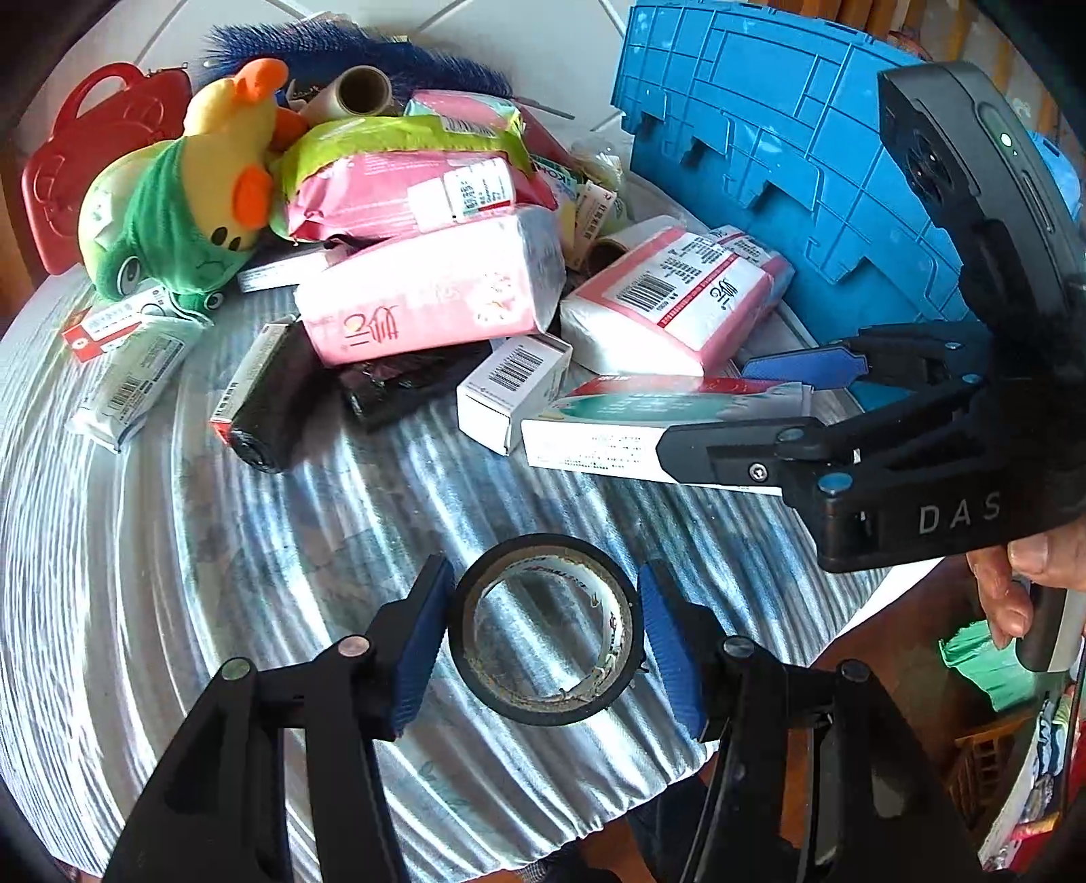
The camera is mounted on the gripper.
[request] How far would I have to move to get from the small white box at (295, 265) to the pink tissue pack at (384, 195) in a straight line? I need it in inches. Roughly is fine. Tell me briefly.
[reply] It comes to 3 in.
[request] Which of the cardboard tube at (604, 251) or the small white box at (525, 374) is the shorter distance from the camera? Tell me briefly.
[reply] The small white box sits closer.
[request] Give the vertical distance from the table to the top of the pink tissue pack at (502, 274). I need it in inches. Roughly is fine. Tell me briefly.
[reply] Its top is 4 in up.
